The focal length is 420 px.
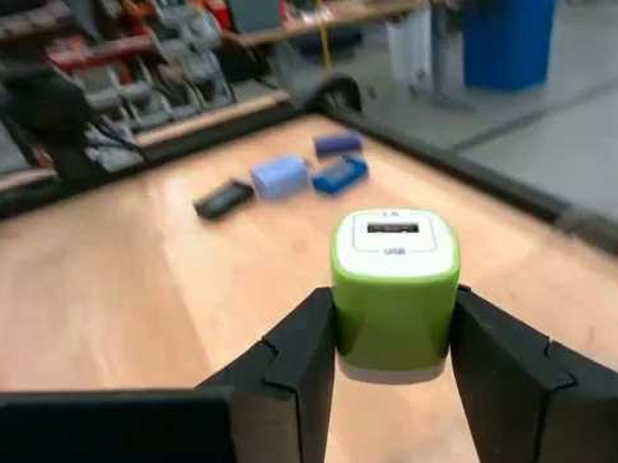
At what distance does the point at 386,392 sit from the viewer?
0.818 ft

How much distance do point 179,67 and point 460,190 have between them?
1846mm

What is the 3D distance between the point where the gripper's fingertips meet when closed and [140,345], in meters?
0.271

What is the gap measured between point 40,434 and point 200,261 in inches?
14.56

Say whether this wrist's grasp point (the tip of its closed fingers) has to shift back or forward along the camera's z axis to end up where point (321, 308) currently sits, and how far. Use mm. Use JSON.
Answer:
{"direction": "back", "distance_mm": 17}

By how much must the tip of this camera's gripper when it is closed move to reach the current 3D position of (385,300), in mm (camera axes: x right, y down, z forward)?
(-5, -5, -23)

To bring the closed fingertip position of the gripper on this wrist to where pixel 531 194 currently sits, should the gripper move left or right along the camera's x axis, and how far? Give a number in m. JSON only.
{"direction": "right", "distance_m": 0.184}

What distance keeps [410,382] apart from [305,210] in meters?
0.348

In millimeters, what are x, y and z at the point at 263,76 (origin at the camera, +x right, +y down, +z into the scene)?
(-369, -1284, 3492)

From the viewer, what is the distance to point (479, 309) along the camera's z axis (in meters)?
0.086

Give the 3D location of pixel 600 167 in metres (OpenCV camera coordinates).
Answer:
(1.376, -0.302, 1.826)

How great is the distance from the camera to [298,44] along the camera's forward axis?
8.672 feet

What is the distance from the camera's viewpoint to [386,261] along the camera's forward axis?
85mm

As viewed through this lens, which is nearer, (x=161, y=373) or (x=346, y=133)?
(x=161, y=373)

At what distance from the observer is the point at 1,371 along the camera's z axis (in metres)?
0.333

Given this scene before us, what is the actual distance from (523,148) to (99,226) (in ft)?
7.102

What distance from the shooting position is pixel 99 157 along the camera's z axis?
594 mm

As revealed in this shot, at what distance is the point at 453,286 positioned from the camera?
84 mm

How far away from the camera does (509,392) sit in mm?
67

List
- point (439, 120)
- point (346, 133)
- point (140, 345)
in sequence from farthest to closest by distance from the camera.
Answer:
point (439, 120), point (346, 133), point (140, 345)

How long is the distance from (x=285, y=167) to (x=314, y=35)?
2243 millimetres

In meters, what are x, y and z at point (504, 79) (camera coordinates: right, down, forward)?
(1.354, -1.060, 2.757)

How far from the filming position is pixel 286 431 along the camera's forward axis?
5.6 centimetres

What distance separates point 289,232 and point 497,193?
20.7 cm

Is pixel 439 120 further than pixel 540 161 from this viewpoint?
Yes

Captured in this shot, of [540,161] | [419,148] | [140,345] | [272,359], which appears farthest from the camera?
[540,161]
